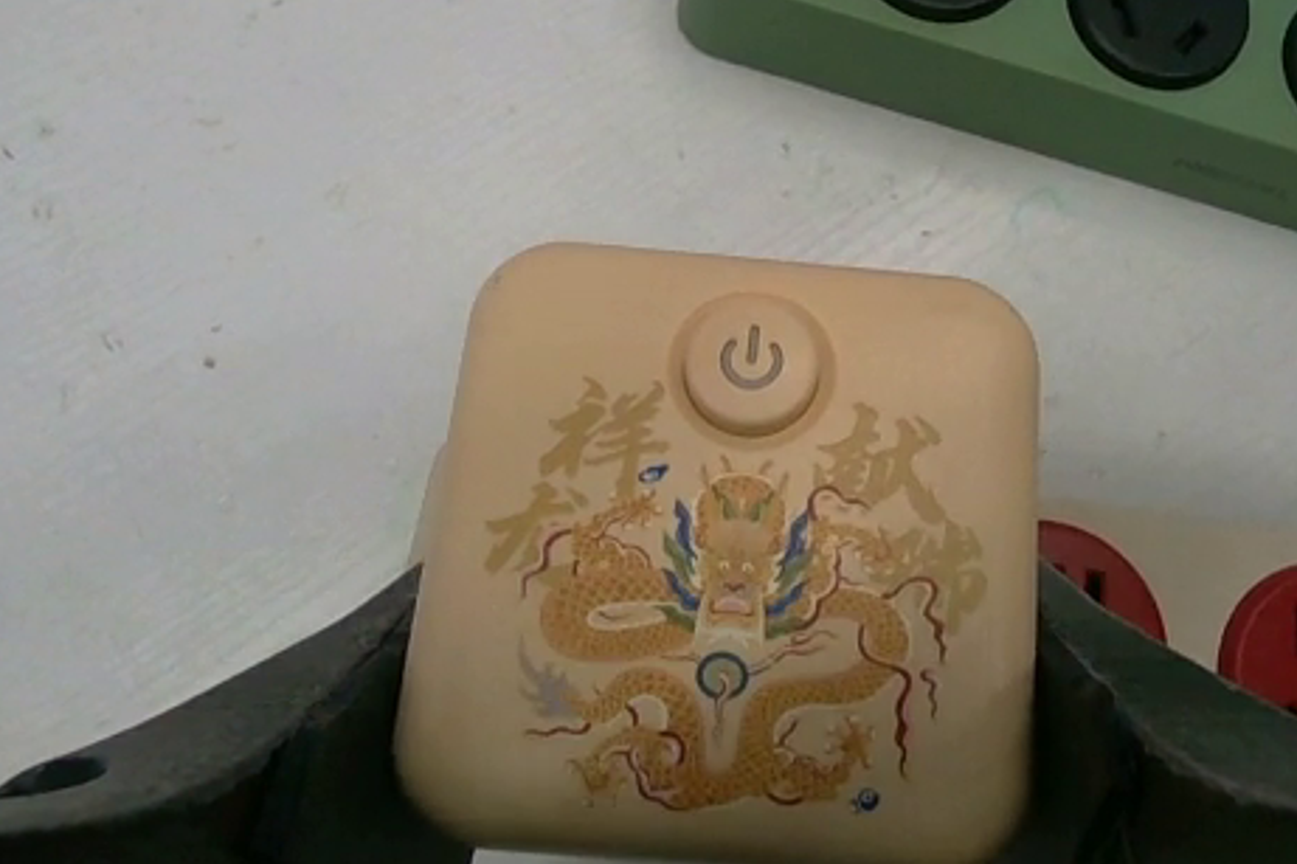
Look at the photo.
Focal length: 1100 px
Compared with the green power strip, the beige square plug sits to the left in the photo.
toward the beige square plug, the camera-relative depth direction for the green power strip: closer
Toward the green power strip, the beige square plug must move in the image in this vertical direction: up.
